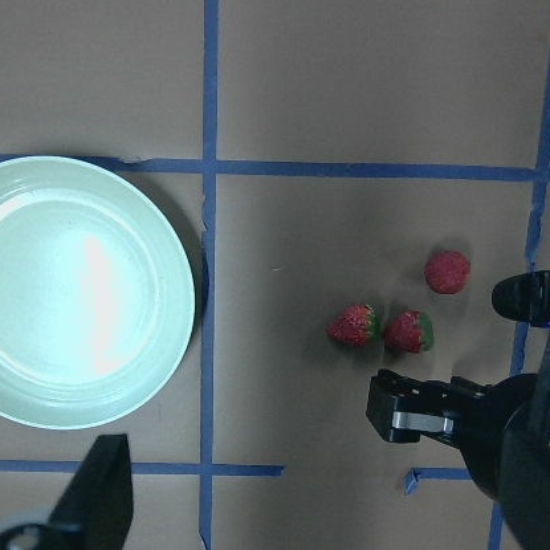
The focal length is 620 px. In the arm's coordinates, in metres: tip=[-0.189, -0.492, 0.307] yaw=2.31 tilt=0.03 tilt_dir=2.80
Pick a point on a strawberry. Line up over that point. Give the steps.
Strawberry: pixel (355, 326)
Where the gripper would land: (284, 274)
Gap right in the picture ≈ 0.049 m
Gap up in the picture ≈ -0.034 m
Picture right, in the arm's axes = (cos(yaw), sin(yaw)) = (cos(2.31), sin(2.31)) = (-0.674, 0.739)
Picture up, in the arm's axes = (-sin(yaw), cos(yaw)) = (-0.739, -0.674)
Move = gap right · picture right + gap up · picture up = 0.049 · (-0.674, 0.739) + (-0.034) · (-0.739, -0.674) = (-0.008, 0.059) m
New position = tip + move = (-0.189, -0.492) + (-0.008, 0.059) = (-0.197, -0.433) m
Length of the move = √((-0.008)² + 0.059²) = 0.060 m
Lined up before moving (within 0.02 m)? 0.060 ≥ 0.02, so no
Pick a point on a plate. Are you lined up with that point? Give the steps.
Plate: pixel (55, 289)
Where the gripper would land: (284, 274)
Gap right in the picture ≈ -0.167 m
Gap up in the picture ≈ -0.008 m
Picture right, in the arm's axes = (cos(yaw), sin(yaw)) = (cos(2.31), sin(2.31)) = (-0.674, 0.739)
Picture up, in the arm's axes = (-sin(yaw), cos(yaw)) = (-0.739, -0.674)
Move = gap right · picture right + gap up · picture up = -0.167 · (-0.674, 0.739) + (-0.008) · (-0.739, -0.674) = (0.118, -0.118) m
New position = tip + move = (-0.189, -0.492) + (0.118, -0.118) = (-0.071, -0.610) m
Length of the move = √(0.118² + (-0.118)²) = 0.167 m
Lined up (within 0.02 m)? 0.167 ≥ 0.02, so no
